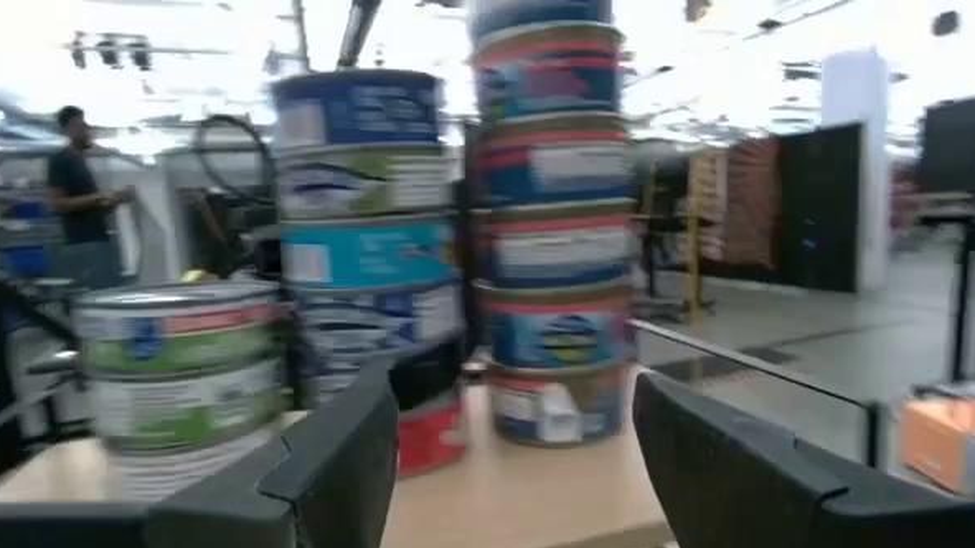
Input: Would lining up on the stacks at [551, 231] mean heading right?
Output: yes
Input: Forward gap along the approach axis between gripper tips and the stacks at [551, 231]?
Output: 6.4 inches
